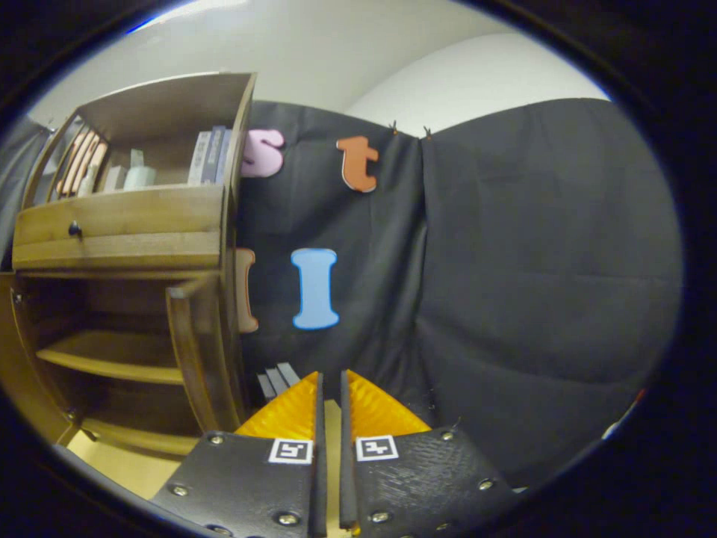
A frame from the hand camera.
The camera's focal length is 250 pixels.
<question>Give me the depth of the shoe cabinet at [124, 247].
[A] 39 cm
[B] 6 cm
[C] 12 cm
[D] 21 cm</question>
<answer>D</answer>
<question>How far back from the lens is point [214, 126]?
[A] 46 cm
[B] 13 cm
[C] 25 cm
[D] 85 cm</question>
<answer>A</answer>
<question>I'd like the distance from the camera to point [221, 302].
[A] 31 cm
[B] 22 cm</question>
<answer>A</answer>
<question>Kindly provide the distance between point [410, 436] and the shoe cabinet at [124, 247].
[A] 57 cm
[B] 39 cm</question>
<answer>B</answer>
